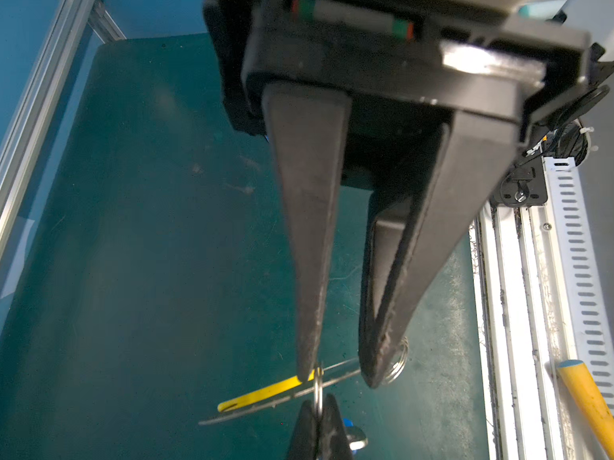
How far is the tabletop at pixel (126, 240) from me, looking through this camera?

43.8 cm

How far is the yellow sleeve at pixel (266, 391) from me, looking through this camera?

33.5 cm

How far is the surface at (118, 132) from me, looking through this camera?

51.3 cm

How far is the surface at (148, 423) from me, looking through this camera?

34.4 cm

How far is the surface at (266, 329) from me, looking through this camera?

36.1 cm

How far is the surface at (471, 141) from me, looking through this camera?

6.4 cm

